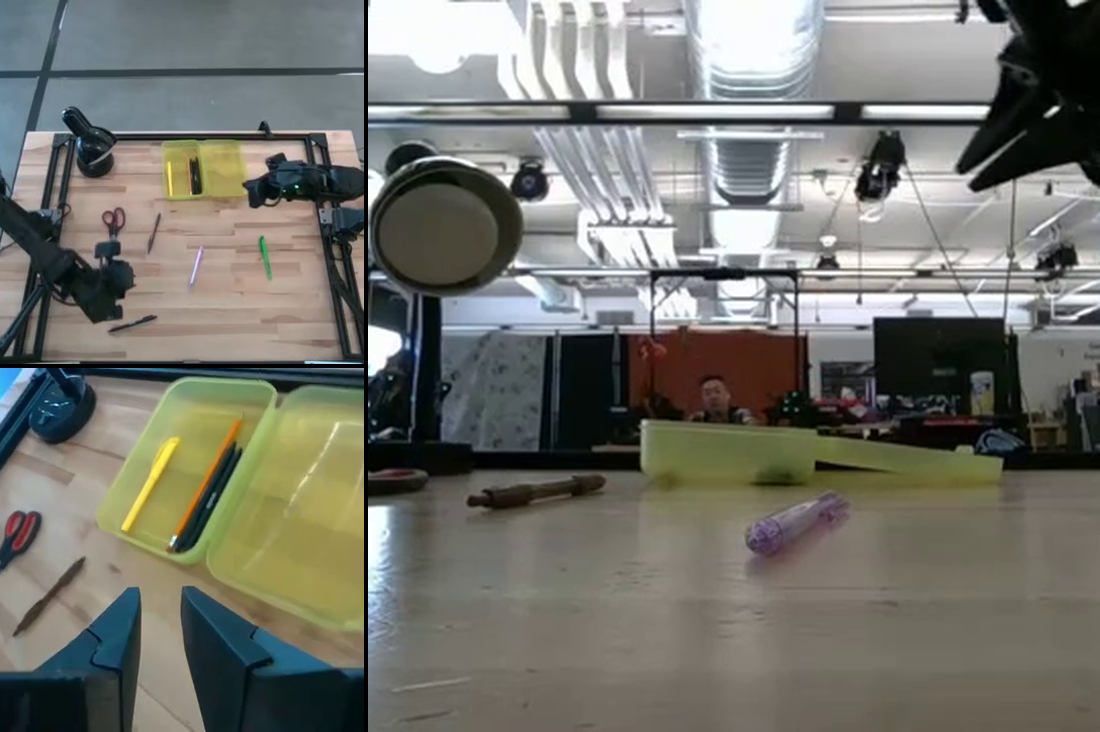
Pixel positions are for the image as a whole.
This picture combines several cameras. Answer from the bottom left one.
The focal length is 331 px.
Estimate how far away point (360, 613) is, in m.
0.258
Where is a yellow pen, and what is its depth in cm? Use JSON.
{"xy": [148, 485], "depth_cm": 40.4}
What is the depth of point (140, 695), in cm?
32.0
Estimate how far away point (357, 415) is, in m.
0.318
